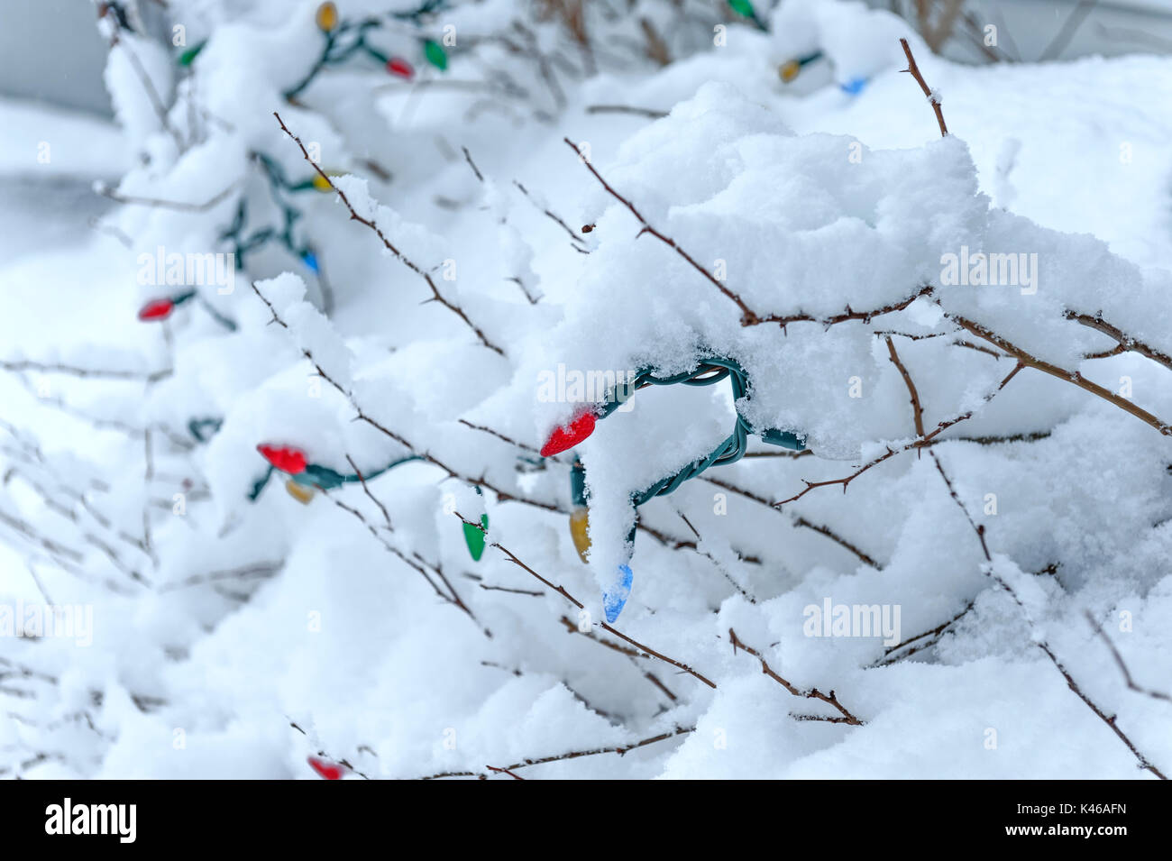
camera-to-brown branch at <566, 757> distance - 0.49 m
